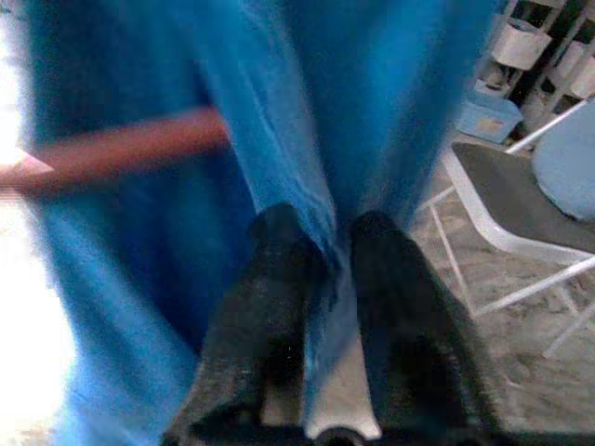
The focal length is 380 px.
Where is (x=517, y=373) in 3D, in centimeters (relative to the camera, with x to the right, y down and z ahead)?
(55.6, 39.0, 94.6)

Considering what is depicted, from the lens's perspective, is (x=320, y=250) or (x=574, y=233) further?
(x=574, y=233)

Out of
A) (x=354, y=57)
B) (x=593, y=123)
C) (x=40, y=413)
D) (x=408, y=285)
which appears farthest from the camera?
(x=593, y=123)

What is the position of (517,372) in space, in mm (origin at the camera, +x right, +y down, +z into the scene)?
(557, 389, 948)

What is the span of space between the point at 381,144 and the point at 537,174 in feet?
3.32

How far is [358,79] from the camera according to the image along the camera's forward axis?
0.289 ft

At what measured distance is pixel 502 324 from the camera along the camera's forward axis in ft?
3.43

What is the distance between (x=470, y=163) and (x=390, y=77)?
3.008 feet

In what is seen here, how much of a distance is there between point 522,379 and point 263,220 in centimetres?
110.3

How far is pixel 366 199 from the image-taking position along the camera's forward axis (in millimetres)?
96

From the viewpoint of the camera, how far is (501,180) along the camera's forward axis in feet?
2.90

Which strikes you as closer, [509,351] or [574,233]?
[574,233]

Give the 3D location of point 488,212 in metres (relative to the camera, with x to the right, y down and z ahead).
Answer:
(0.397, -0.014, 0.778)

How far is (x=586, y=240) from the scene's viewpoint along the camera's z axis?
0.79 metres

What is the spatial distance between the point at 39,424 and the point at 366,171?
34.88 inches

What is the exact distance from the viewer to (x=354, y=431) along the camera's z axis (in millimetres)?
60

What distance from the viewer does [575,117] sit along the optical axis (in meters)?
0.90

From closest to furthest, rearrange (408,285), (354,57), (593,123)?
(408,285)
(354,57)
(593,123)

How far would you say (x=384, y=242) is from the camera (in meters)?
0.08

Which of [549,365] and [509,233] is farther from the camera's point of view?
[549,365]

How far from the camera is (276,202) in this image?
8.7cm

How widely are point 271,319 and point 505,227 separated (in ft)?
2.67

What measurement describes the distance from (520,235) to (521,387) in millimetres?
433
